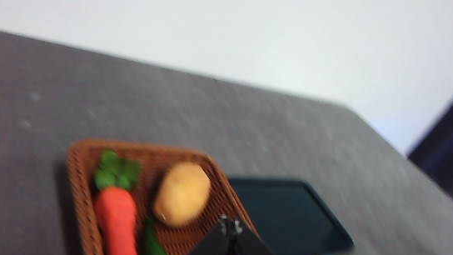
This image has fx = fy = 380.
- the pepper approach depth from the gripper tips: 8.5 inches
- wrist-cam end effector alignment to the carrot: 4.5 inches to the left, 5.4 inches down
- distance, fingertips to the tan potato: 12.0 inches
- EE-frame vertical error the pepper: 6.2 inches down
- gripper advance needed to reach the brown wicker basket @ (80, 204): 8.2 inches
